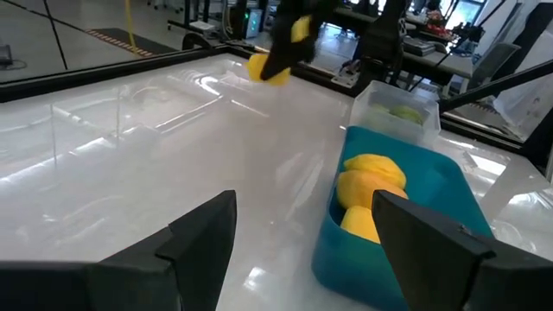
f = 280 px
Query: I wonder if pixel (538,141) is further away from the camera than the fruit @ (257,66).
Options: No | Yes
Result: Yes
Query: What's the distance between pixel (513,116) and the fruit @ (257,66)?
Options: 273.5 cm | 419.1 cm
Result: 419.1 cm
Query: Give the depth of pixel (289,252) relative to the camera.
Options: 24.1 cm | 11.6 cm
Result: 24.1 cm
